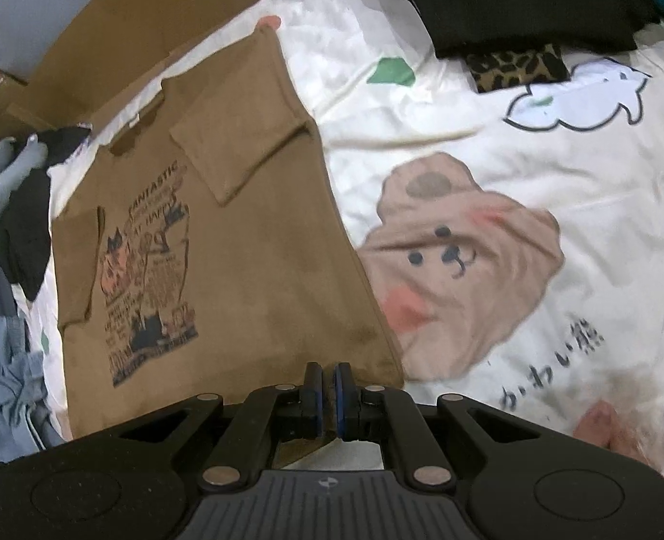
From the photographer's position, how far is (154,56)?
572 mm

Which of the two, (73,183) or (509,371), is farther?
(73,183)

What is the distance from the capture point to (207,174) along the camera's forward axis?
15.49 inches

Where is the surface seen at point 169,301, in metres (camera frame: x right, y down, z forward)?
(-0.187, 0.035, 0.383)

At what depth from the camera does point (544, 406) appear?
0.216 m

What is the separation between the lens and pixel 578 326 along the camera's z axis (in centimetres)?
21.1

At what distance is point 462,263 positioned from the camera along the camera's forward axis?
0.832 feet

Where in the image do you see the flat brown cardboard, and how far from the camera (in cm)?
(142, 32), 50.3 cm

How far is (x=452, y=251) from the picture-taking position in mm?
257

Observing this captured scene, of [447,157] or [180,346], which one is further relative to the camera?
[180,346]

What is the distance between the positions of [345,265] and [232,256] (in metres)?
0.127

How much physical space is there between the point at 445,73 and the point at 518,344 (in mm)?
248

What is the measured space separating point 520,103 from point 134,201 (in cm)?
49.6

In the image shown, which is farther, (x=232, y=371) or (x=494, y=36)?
(x=232, y=371)

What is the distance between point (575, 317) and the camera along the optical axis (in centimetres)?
21.4

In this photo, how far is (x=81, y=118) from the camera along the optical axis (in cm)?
69.9

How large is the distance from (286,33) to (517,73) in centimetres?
30.7

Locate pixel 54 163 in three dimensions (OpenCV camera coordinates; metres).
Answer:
(-0.622, -0.250, 0.604)
